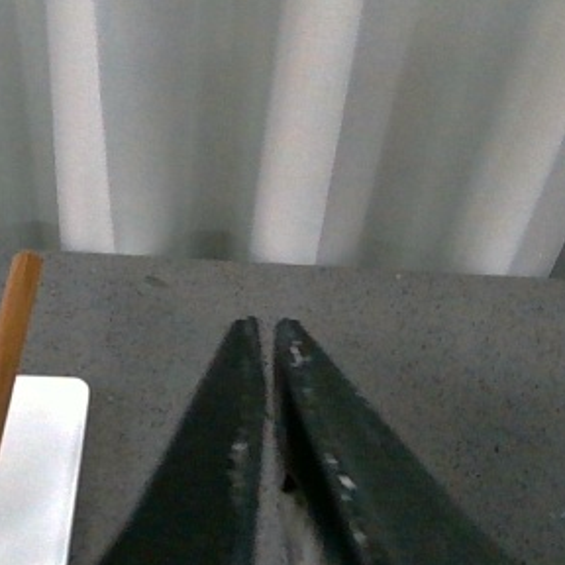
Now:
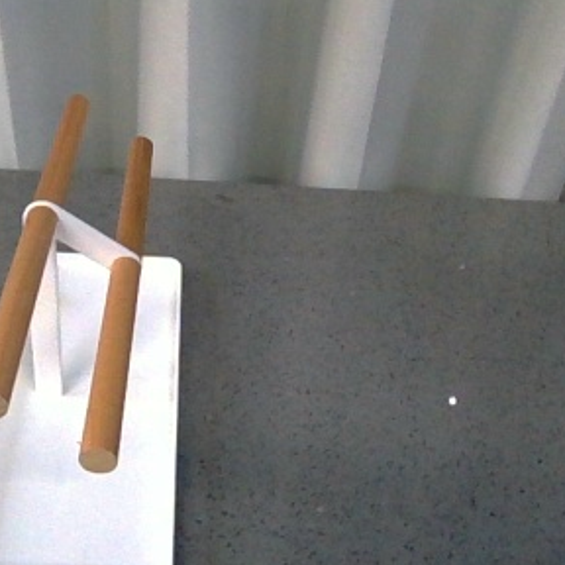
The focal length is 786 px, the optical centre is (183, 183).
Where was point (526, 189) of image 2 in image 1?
[516, 260]
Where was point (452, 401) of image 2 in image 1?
out of view
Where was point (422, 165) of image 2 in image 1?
[393, 233]
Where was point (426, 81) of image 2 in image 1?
[396, 143]
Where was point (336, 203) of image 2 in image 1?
[289, 284]
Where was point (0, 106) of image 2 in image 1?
out of view
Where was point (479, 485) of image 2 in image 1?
out of view
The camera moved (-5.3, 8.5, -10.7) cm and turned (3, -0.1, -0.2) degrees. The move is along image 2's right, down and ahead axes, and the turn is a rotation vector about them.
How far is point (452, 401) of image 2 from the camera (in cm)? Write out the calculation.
Match in image 1: out of view, so can't triangulate
Depth: about 47.0 cm
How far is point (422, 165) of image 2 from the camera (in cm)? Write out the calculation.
Match in image 1: (393, 233)
Lens distortion: small
Without the rotation = (393, 233) rotated by (-3, 0.1, 0.2) degrees = (395, 275)
Disparity in y = 275 - 165 = 110 px
Pixels from centre = 275 - 183 = 92 px
Depth = (focal length * move down - pixels from centre * move ahead) / disparity = (786 * 8.5 - 92 * (-10.7)) / 110 = (6681 - (-984.4)) / 110 = 7665.4 / 110 = 69.7 cm
